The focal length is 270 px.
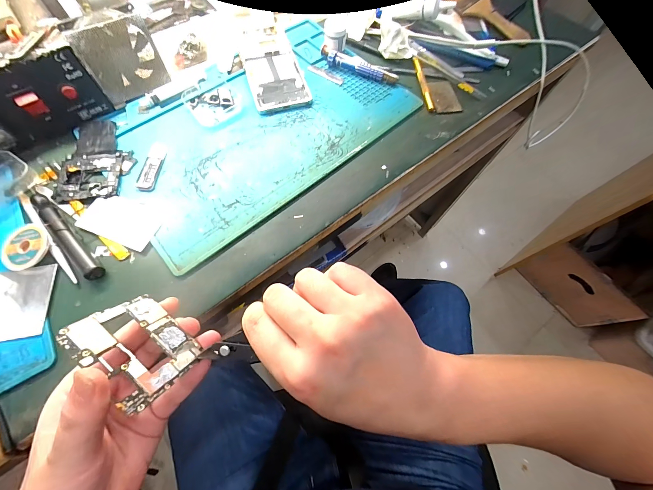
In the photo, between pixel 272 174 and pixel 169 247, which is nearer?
pixel 169 247

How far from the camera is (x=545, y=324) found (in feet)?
3.569

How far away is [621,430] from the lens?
0.605ft

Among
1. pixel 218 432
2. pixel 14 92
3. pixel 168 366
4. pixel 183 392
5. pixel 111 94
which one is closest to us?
pixel 168 366

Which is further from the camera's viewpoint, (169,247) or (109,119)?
(109,119)

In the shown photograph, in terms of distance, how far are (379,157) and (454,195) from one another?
2.211 ft

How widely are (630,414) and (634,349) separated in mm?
1104

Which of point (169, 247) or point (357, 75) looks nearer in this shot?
point (169, 247)

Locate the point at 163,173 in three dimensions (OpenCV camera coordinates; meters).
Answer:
(-0.190, -0.082, 0.319)

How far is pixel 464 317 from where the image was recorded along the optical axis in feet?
1.735

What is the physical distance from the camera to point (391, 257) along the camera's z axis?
1.137 meters

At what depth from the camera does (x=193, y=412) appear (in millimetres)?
412

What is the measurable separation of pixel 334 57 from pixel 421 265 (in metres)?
0.904

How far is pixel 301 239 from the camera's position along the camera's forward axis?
0.296 m

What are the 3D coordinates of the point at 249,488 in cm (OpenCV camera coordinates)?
(-10.5, 33.2, 37.5)

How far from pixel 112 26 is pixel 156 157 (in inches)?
5.46

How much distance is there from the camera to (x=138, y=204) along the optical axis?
0.999ft

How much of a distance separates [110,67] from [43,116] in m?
0.092

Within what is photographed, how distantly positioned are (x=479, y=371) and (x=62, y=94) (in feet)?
1.581

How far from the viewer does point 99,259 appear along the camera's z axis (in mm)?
277

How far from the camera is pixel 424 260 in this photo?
1142 millimetres

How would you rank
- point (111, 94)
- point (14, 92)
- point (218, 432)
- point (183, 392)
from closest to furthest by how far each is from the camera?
point (183, 392)
point (14, 92)
point (111, 94)
point (218, 432)

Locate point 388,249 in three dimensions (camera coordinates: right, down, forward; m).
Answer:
(0.258, 0.019, 1.137)
